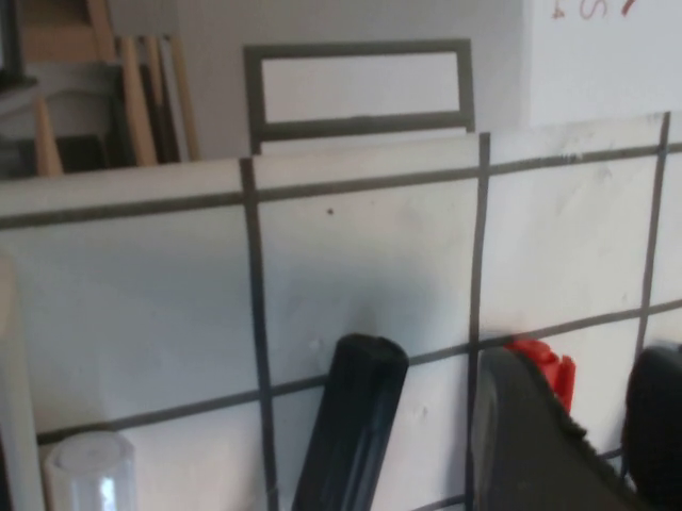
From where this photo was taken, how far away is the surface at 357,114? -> Its depth is about 4.3 inches.
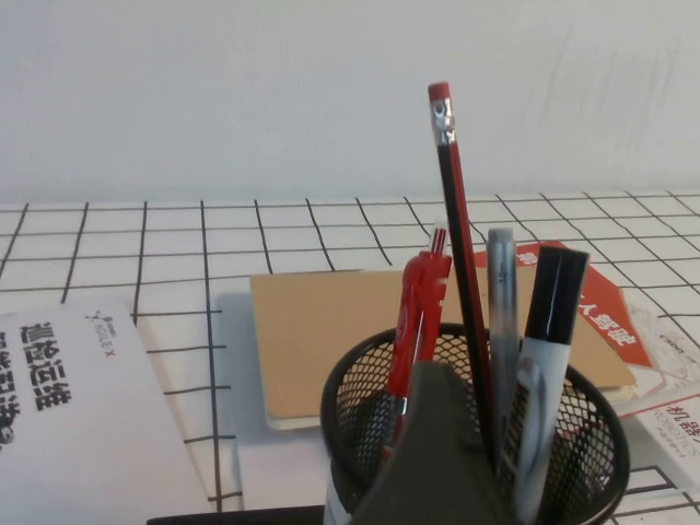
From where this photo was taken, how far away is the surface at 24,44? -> Its depth is about 19.9 inches.
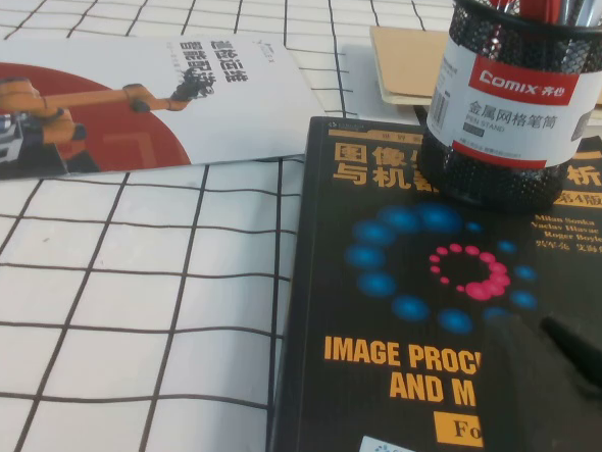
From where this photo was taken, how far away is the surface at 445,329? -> Its depth is about 10.3 inches.
